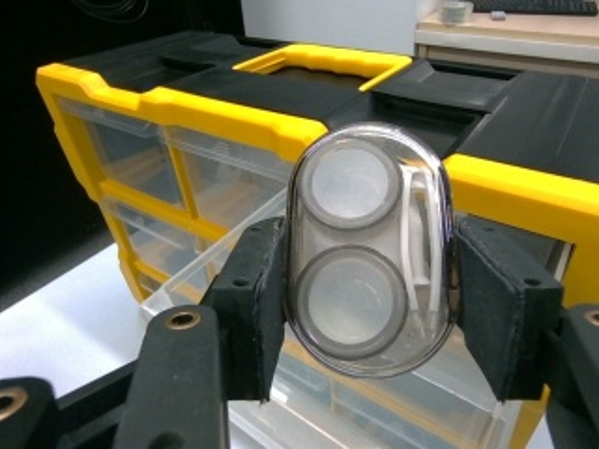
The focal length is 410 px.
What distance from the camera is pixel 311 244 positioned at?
0.087 metres

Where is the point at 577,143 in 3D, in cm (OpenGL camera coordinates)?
(11.9, 3.5, -16.4)

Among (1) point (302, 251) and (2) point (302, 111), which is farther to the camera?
(2) point (302, 111)

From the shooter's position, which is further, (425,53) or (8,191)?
(8,191)

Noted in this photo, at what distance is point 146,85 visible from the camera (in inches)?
11.63

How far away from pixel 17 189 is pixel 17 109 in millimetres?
253

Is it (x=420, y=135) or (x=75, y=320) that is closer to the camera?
(x=420, y=135)

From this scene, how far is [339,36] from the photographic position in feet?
4.442

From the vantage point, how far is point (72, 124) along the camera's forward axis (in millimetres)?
343

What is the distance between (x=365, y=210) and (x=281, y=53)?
0.277 meters

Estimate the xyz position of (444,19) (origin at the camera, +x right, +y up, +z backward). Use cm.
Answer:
(43.0, 60.7, -116.6)

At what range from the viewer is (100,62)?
0.326 m

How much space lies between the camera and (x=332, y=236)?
0.085 metres

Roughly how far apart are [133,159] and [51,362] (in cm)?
30.7

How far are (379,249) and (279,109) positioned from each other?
15.5 cm

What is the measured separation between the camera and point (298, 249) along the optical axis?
0.089 m

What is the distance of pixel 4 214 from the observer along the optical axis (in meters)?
1.342

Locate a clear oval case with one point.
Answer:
(369, 251)
